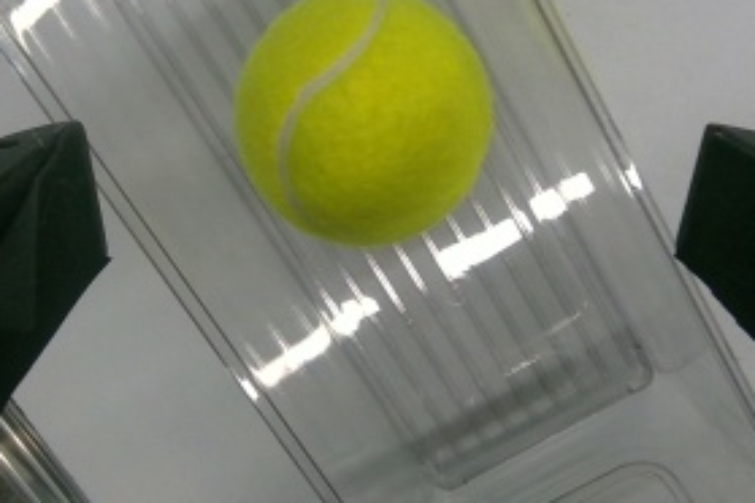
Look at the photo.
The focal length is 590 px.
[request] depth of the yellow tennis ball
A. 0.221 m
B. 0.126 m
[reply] B
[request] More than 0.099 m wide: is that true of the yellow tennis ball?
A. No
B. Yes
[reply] A
